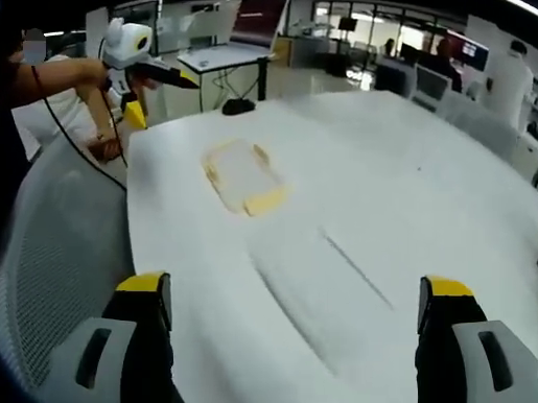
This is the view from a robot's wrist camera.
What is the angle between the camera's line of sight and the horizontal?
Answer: ~46°
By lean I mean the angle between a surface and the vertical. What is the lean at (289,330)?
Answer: ~90°
